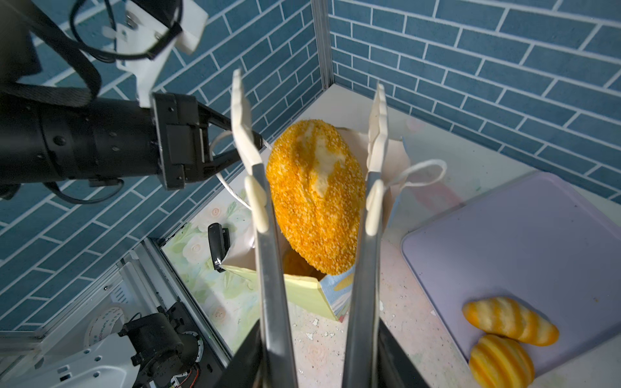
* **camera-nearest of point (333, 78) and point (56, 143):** point (56, 143)
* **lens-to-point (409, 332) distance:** 0.397 metres
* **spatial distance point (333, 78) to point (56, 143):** 0.746 metres
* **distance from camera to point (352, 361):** 0.069 metres
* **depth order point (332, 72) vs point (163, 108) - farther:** point (332, 72)
